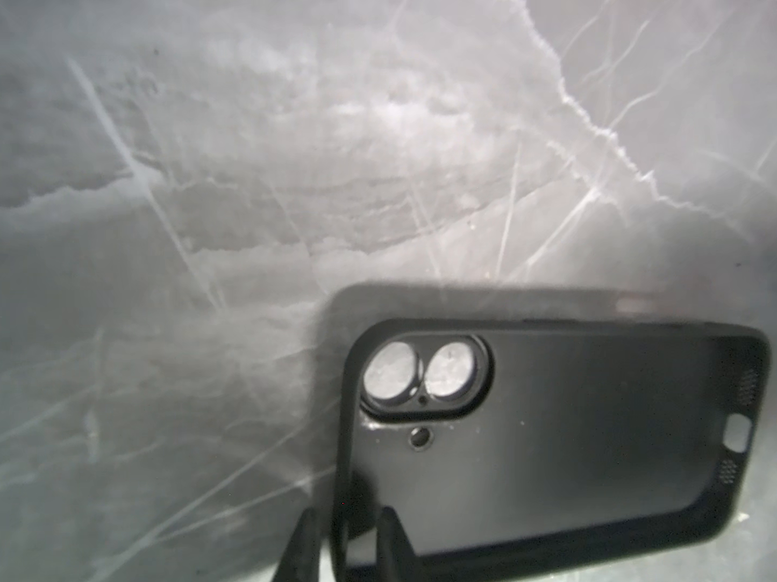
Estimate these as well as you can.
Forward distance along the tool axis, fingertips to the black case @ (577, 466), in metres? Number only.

0.025

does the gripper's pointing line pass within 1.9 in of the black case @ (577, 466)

No.

